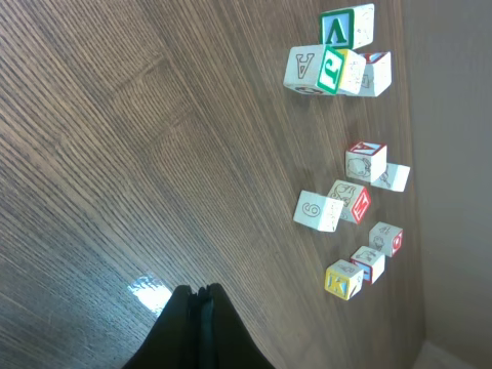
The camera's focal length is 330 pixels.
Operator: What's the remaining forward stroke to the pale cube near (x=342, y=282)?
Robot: around 0.214 m
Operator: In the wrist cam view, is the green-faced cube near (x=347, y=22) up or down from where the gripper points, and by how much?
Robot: up by 0.073 m
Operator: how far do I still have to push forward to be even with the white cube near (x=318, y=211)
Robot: around 0.182 m
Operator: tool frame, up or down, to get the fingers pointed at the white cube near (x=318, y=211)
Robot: down
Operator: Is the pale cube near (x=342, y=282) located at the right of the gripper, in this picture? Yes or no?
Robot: yes
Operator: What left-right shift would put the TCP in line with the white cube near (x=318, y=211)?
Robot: right by 0.103 m
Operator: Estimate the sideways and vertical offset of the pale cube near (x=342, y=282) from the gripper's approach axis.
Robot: right by 0.158 m, down by 0.188 m
